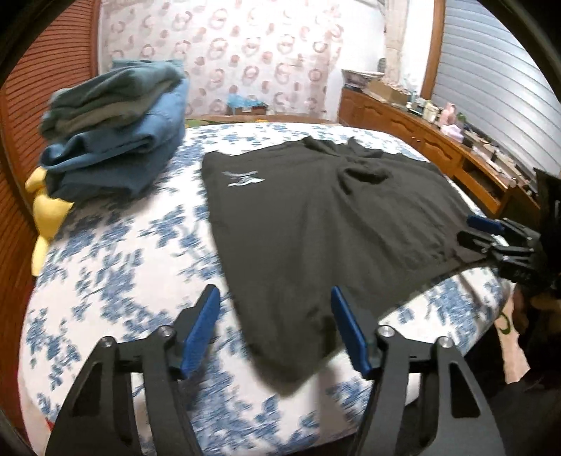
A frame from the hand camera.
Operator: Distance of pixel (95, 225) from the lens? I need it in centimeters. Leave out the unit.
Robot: 17.2
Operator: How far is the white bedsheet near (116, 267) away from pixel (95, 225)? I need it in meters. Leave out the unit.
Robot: 0.076
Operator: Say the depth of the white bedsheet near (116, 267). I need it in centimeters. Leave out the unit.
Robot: 14.3
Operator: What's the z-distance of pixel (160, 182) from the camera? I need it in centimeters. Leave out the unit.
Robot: 22.6
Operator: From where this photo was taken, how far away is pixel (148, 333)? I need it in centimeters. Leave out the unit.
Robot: 11.3
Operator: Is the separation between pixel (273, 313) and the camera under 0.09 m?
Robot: No.
